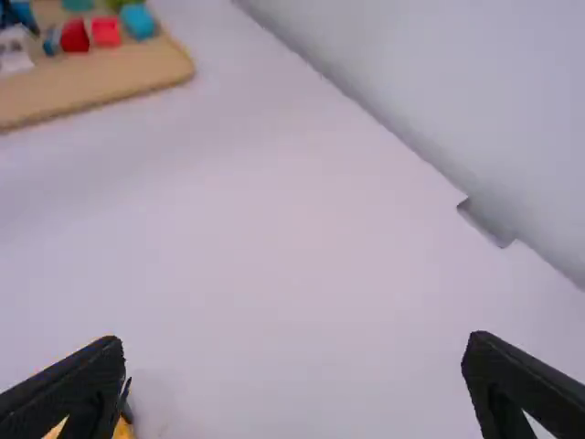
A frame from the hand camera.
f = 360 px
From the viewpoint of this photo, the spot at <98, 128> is 16 inches away.
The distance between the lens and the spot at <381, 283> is 13 inches.
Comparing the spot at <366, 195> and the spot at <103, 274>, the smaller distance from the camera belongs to the spot at <103, 274>.
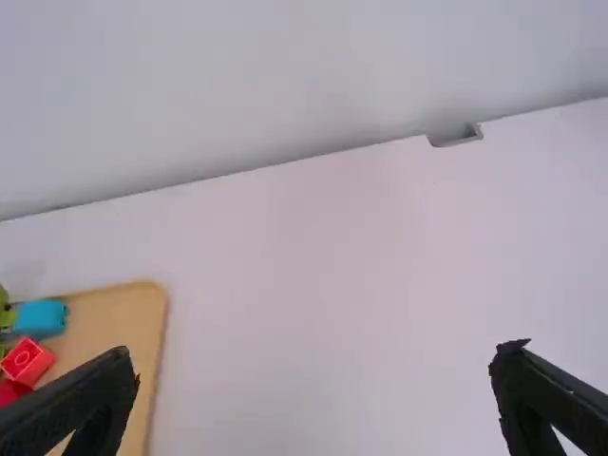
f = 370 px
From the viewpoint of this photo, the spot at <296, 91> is 18 inches away.
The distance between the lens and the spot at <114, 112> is 17 inches.
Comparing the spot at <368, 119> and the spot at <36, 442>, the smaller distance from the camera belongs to the spot at <36, 442>.
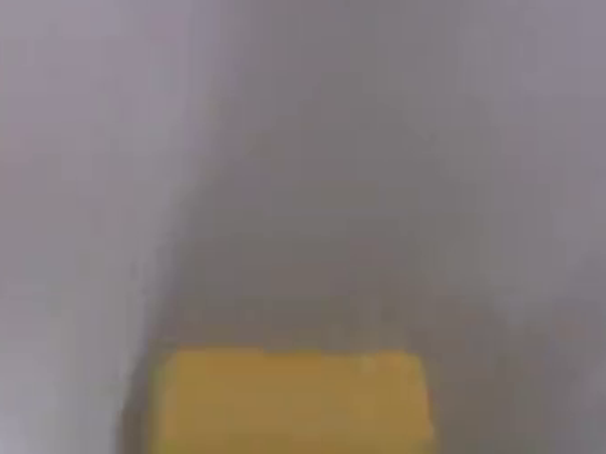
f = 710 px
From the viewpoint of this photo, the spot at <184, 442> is 3 inches away.
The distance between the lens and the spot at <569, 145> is 3 inches.
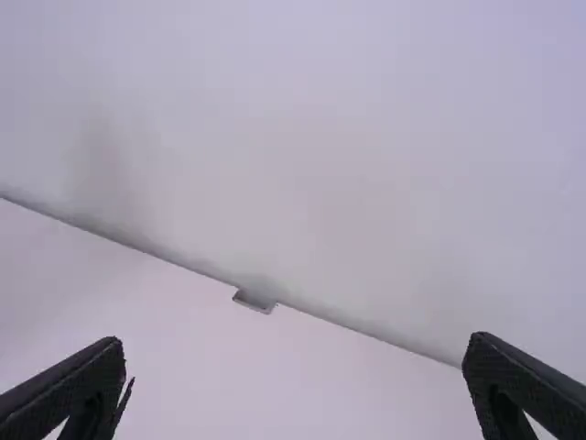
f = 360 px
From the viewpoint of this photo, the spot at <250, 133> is 19 inches away.
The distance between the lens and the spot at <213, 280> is 23 inches.
